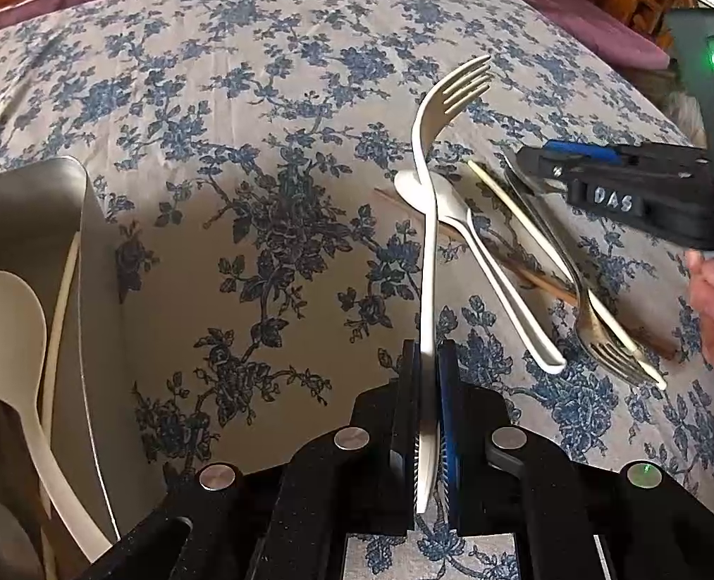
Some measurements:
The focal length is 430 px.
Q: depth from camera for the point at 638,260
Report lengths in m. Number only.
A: 0.248
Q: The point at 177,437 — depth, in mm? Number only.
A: 164
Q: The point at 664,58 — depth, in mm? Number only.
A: 810
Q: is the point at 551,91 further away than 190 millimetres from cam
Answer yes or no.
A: Yes
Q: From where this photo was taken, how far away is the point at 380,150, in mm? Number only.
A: 276
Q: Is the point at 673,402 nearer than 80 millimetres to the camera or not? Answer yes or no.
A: No
